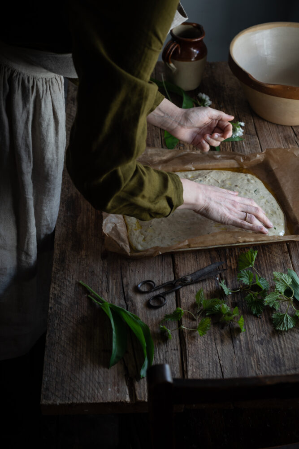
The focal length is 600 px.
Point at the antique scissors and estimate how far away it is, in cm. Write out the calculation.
Location: (178, 283)
Edge pixels: (141, 292), (224, 262)
Span in pixels = √((224 - 141)² + (292 - 262)²) = 88 px
Physical span ≈ 16.3 cm
Distance from the camera = focal length · physical span / span in pixels = 600 · 16.3 / 88 = 111.1 cm
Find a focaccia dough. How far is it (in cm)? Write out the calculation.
Location: (201, 223)
Edge pixels: (128, 235), (270, 192)
Span in pixels = √((270 - 128)² + (235 - 192)²) = 148 px
Physical span ≈ 31.5 cm
Distance from the camera = focal length · physical span / span in pixels = 600 · 31.5 / 148 = 127.7 cm
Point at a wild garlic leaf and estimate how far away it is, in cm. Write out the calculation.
Location: (120, 332)
Edge pixels: (80, 280), (150, 365)
Span in pixels = √((150 - 80)² + (365 - 280)²) = 110 px
Physical span ≈ 18.9 cm
Distance from the camera = focal length · physical span / span in pixels = 600 · 18.9 / 110 = 103.1 cm
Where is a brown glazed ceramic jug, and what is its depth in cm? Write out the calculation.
Location: (186, 56)
Edge pixels: (183, 88), (188, 22)
Span in pixels = √((188 - 183)² + (88 - 22)²) = 66 px
Physical span ≈ 16.4 cm
Distance from the camera = focal length · physical span / span in pixels = 600 · 16.4 / 66 = 149.1 cm
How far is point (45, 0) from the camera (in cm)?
93.8
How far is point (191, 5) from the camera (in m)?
2.00
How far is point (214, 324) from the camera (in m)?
1.07
